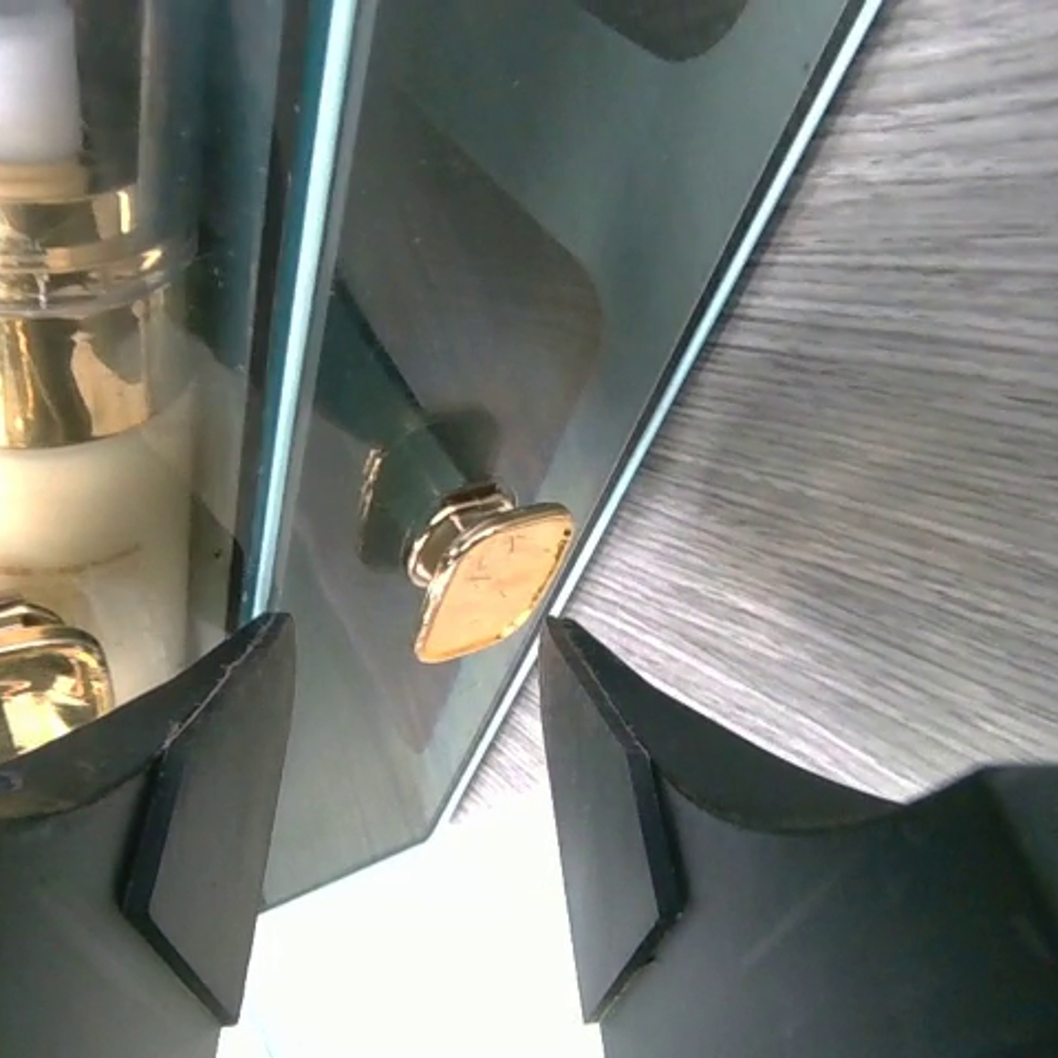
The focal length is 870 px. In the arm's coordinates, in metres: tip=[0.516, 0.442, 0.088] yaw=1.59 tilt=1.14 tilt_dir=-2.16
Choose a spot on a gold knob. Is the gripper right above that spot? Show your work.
Gold knob: pixel (483, 560)
Spot straight below the gripper: (433, 627)
Error right in the image ≈ 0.007 m
Error up in the image ≈ 0.014 m
Image right, in the arm's axes = (cos(yaw), sin(yaw)) = (cos(1.59), sin(1.59)) = (-0.019, 1.000)
Image up, in the arm's axes = (-sin(yaw), cos(yaw)) = (-1.000, -0.019)
Move = error right × image right + error up × image up = 0.007 × (-0.019, 1.000) + 0.014 × (-1.000, -0.019) = (-0.014, 0.007) m
Goal = tip + move = (0.516, 0.442) + (-0.014, 0.007) = (0.502, 0.449) m
Length of the move = √((-0.014)² + 0.007²) = 0.016 m
Lined up (within 0.02 m)? 0.016 < 0.02, so yes
